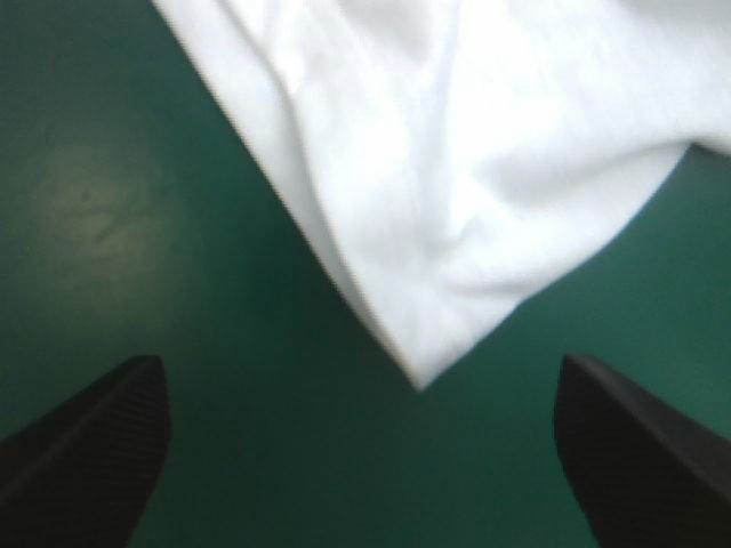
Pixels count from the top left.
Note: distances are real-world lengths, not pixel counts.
From the spot at (523, 443) to the spot at (264, 109) it is 0.124 metres.
From the spot at (348, 528) to the spot at (64, 468) it is 0.120 metres.
The spot at (404, 107) appears at a camera distance of 0.148 metres.
A string stretched from the spot at (48, 403) to the spot at (183, 459) would measure 0.043 metres.
From the camera's viewpoint, the closer of the spot at (264, 109) and the spot at (348, 528) is the spot at (264, 109).
Between the spot at (64, 468) and the spot at (48, 403), the greater distance from the camera belongs to the spot at (48, 403).
The spot at (523, 443) lies at roughly 0.172 metres from the camera.
